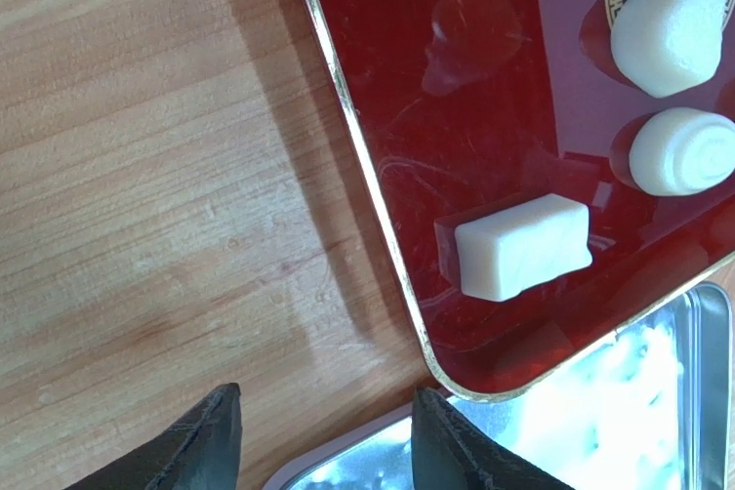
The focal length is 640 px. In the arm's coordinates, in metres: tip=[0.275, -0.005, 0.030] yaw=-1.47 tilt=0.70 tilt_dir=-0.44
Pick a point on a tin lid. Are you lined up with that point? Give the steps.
Tin lid: at (575, 452)
Spot straight below the gripper: (290, 372)
Gap right in the image ≈ 0.111 m
Gap up in the image ≈ -0.047 m
Image right, in the arm's axes = (cos(yaw), sin(yaw)) = (cos(-1.47), sin(-1.47)) = (0.101, -0.995)
Image up, in the arm's axes = (-sin(yaw), cos(yaw)) = (0.995, 0.101)
Move = gap right · image right + gap up · image up = 0.111 · (0.101, -0.995) + (-0.047) · (0.995, 0.101) = (-0.036, -0.115) m
Target = tip + move = (0.275, -0.005) + (-0.036, -0.115) = (0.239, -0.120) m
Distance to move = √((-0.036)² + (-0.115)²) = 0.121 m
Lined up (within 0.02 m)? 0.121 ≥ 0.02, so no
